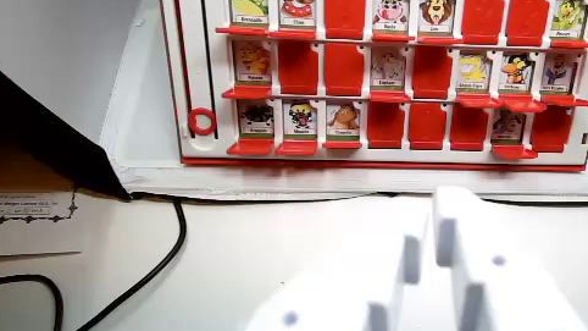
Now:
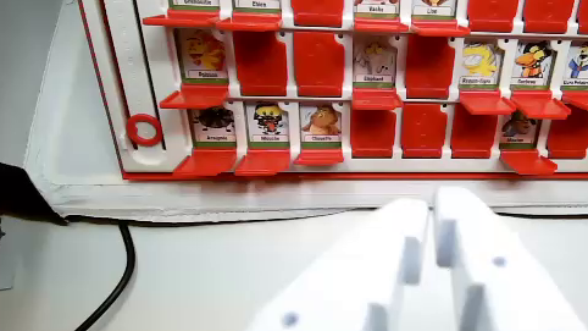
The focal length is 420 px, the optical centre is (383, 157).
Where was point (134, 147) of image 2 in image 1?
[192, 136]
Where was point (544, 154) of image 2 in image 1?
[529, 148]
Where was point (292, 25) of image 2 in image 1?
[324, 37]
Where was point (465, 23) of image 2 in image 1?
[460, 38]
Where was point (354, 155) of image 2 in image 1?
[370, 146]
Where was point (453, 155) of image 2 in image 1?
[452, 147]
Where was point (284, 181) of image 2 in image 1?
[311, 168]
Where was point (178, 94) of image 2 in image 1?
[231, 92]
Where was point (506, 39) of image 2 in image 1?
[493, 51]
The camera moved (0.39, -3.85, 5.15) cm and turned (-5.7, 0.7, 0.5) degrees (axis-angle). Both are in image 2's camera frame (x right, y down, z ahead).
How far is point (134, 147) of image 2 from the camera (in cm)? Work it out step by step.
Match in image 1: (192, 136)
Lens distortion: small
Without the rotation = (192, 136) rotated by (5.7, -0.7, -0.5) degrees = (183, 95)
Shift in y = 95 − 147 = -52 px
Pixels from centre = 95 − 157 = -62 px
Depth = (focal length × move down − pixels from centre × move ahead) / shift = (420 × (-3.85) − (-62) × 5.15) / (-52) = (-1617 − (-319.3)) / (-52) = -1297.7 / (-52) = 25.0 cm
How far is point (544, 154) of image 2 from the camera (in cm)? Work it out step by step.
Match in image 1: (529, 148)
Lens distortion: small
Without the rotation = (529, 148) rotated by (5.7, -0.7, -0.5) degrees = (524, 105)
Shift in y = 105 − 154 = -49 px
Pixels from centre = 105 − 157 = -52 px
Depth = (focal length × move down − pixels from centre × move ahead) / shift = (420 × (-3.85) − (-52) × 5.15) / (-49) = (-1617 − (-267.8)) / (-49) = -1349.2 / (-49) = 27.5 cm
